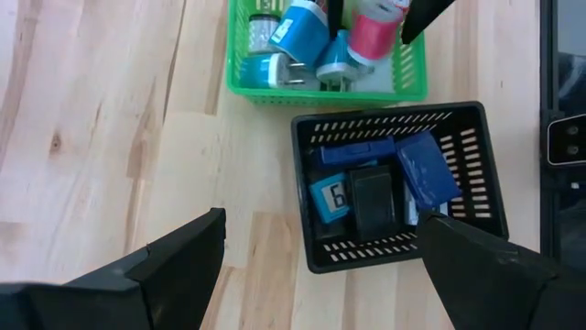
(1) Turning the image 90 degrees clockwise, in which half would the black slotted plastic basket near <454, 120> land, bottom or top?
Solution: bottom
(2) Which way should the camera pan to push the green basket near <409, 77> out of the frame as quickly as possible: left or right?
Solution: left
